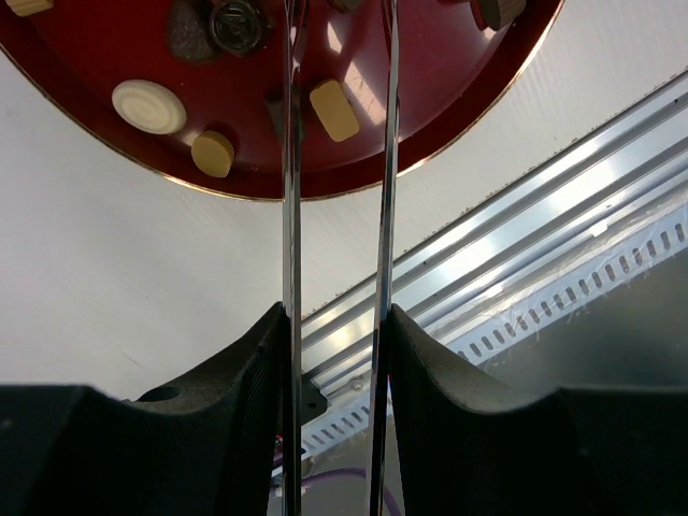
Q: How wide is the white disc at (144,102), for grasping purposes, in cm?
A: around 2.7cm
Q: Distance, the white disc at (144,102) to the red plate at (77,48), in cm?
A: around 4.3cm
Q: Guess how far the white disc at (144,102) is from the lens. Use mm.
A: around 227mm
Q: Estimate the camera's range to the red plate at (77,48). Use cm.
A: around 22.2cm
